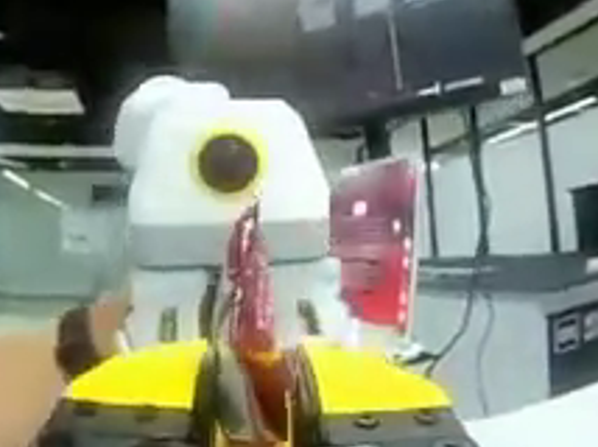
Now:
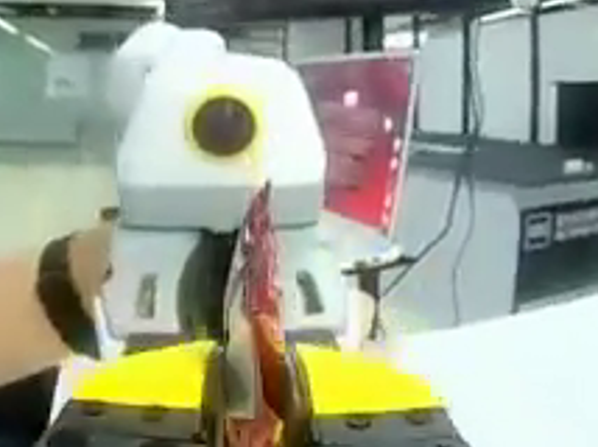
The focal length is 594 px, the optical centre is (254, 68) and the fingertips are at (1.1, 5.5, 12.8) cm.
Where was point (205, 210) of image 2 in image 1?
[215, 247]
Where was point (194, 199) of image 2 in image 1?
[204, 236]
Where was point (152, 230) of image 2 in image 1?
[168, 270]
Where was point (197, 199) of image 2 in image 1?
[206, 236]
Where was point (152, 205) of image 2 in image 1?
[165, 244]
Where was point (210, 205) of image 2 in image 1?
[214, 240]
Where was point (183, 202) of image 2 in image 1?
[194, 239]
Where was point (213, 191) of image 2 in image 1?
[221, 227]
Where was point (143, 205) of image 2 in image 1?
[157, 244]
